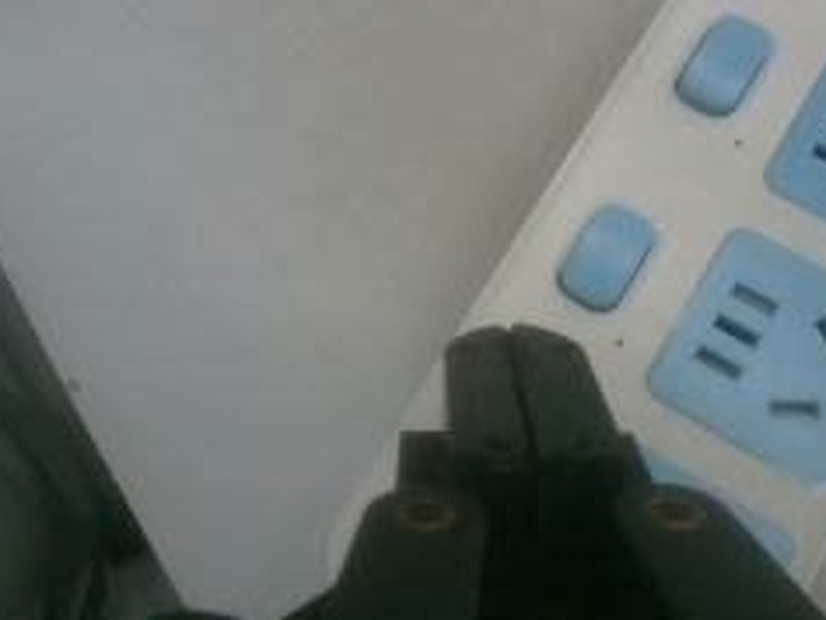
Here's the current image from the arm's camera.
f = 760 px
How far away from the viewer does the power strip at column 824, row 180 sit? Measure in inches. 5.2in
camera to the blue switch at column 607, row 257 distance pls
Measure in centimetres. 13.0cm
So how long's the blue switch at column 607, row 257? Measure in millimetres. 18mm
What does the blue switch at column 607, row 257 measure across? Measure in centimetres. 1.2cm
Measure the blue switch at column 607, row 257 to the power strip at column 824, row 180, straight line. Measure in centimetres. 4.0cm
